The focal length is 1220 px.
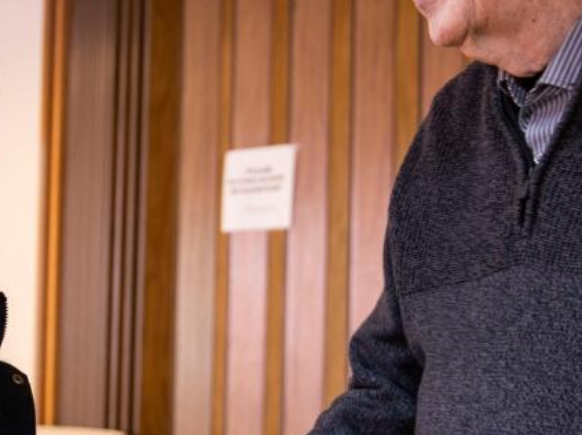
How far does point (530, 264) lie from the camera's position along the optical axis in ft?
4.71

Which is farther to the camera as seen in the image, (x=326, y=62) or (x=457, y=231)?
(x=326, y=62)

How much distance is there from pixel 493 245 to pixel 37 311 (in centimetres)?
305

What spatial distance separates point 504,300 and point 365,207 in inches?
85.0

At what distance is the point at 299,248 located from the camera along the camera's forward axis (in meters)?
3.77

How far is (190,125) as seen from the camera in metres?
4.08

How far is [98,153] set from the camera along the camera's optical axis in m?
4.18

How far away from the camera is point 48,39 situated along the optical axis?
4.35m

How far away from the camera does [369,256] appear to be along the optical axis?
11.8 ft

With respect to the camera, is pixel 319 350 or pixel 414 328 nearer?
pixel 414 328

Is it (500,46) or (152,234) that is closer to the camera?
(500,46)

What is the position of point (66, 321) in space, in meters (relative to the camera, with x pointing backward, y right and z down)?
(-4.23, -0.78, 0.36)

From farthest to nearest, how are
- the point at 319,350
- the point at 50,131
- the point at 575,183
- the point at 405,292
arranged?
the point at 50,131 > the point at 319,350 > the point at 405,292 > the point at 575,183

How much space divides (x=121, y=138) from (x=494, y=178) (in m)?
2.72

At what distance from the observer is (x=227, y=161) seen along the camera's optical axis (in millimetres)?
3950

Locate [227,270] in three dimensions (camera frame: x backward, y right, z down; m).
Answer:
(-3.95, -0.21, 0.17)

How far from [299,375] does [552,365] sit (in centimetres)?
239

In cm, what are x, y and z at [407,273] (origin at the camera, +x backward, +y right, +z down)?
(-166, 16, 8)

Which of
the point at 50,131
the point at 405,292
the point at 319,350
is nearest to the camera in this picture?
the point at 405,292

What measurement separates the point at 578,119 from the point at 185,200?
8.91 feet

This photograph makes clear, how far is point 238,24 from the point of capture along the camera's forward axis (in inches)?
156

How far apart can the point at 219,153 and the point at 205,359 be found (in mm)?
676

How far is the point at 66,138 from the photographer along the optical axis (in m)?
4.28
